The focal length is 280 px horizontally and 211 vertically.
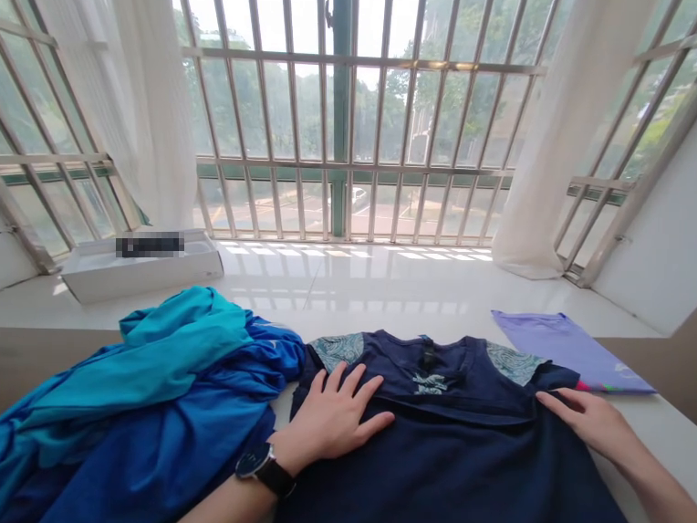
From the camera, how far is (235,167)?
1.119 m

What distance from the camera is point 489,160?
107.8 centimetres

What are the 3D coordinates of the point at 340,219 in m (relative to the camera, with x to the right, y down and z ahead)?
(-0.033, -0.251, 1.273)

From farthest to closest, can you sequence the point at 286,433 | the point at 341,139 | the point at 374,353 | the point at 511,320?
the point at 341,139 > the point at 511,320 > the point at 374,353 > the point at 286,433

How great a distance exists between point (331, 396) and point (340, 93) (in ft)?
3.827

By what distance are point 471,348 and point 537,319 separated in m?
0.200

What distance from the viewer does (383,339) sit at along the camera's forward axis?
0.551m

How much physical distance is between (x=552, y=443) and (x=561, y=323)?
1.075ft

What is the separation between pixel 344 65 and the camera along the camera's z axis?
2.927 ft

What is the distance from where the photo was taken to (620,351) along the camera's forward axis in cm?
133.6

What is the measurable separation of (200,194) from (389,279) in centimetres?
96.6

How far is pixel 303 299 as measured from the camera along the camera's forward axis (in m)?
1.598

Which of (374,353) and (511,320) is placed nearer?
(374,353)

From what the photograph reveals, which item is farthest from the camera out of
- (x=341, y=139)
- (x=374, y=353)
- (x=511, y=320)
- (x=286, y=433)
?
(x=341, y=139)

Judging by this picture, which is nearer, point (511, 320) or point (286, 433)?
point (286, 433)

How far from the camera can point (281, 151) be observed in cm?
107.4

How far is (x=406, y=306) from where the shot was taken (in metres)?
1.506

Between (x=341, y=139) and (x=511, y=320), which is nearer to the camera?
(x=511, y=320)

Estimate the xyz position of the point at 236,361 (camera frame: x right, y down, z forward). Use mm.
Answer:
(-159, 189, 426)

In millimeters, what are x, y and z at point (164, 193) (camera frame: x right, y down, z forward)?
(-671, -330, 1088)

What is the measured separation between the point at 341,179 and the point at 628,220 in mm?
977

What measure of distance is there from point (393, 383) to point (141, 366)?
0.341 meters

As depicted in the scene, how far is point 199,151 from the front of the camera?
1041 mm
